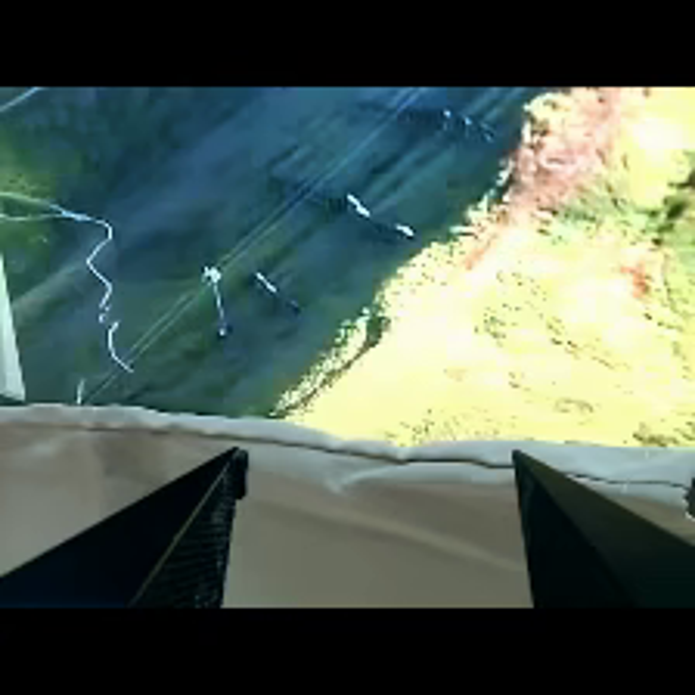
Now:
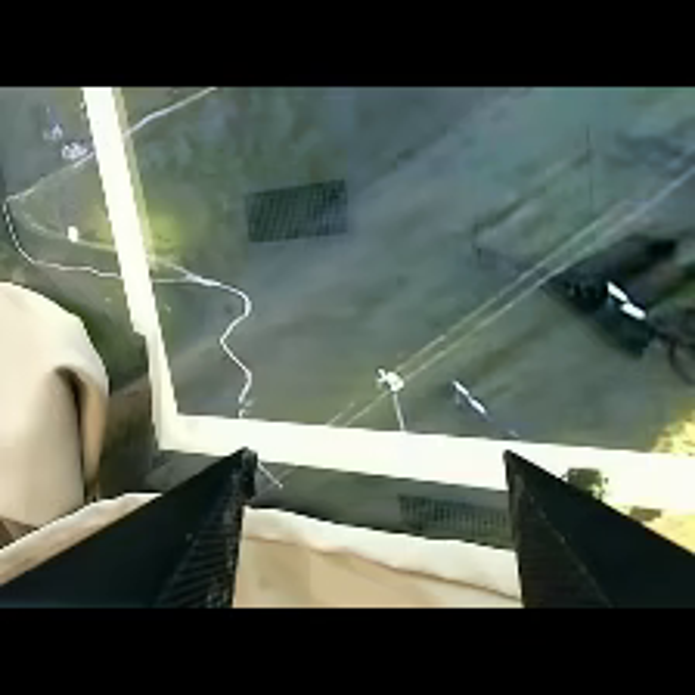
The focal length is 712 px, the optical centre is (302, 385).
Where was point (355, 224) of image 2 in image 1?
[189, 165]
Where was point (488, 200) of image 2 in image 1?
[275, 144]
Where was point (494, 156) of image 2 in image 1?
[278, 116]
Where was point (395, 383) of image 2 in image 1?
[215, 276]
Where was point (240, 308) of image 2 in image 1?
[104, 235]
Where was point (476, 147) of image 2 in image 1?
[266, 110]
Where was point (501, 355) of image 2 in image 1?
[285, 250]
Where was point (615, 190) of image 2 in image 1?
[348, 136]
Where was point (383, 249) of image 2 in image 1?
[208, 182]
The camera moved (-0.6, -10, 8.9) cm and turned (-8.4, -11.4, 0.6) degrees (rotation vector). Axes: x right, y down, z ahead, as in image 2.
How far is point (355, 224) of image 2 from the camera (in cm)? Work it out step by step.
Match in image 1: (189, 165)
Lens distortion: small
With the camera's turn undone = (189, 165) rotated by (8.4, 11.4, -0.6) degrees = (327, 48)
Shift in y = 48 − 224 = -176 px
Pixels from centre = 48 − 385 = -337 px
Depth = (focal length × move down − pixels from centre × move ahead) ÷ shift = (712 × (-10) − (-337) × 8.9) ÷ (-176) = (-7120 − (-2999.3)) ÷ (-176) = -4120.7 ÷ (-176) = 23.4 cm
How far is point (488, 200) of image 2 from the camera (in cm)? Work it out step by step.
Match in image 1: (275, 144)
Lens distortion: small
With the camera's turn undone = (275, 144) rotated by (8.4, 11.4, -0.6) degrees = (417, 16)
Shift in y = 16 − 200 = -184 px
Pixels from centre = 16 − 385 = -369 px
Depth = (focal length × move down − pixels from centre × move ahead) ÷ shift = (712 × (-10) − (-369) × 8.9) ÷ (-184) = (-7120 − (-3284.1)) ÷ (-184) = -3835.9 ÷ (-184) = 20.8 cm
